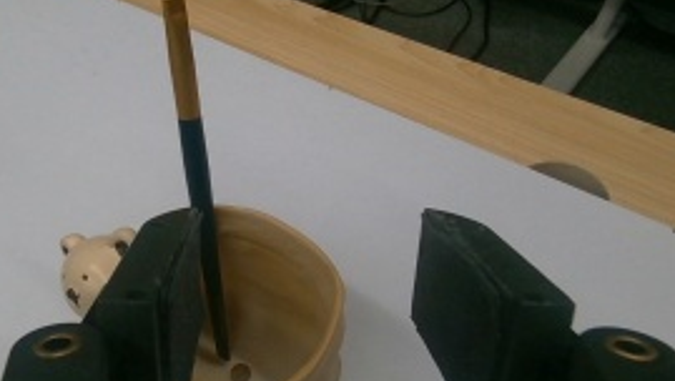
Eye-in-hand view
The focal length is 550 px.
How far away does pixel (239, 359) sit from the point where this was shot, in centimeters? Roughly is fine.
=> about 23 cm
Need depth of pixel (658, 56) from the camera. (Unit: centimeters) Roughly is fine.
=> about 157 cm
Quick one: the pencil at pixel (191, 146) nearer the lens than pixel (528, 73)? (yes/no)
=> yes
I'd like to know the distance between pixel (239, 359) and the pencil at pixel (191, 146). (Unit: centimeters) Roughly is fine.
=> about 10 cm
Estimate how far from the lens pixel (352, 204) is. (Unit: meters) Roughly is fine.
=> about 0.30 m
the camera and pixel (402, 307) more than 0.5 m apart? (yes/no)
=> no
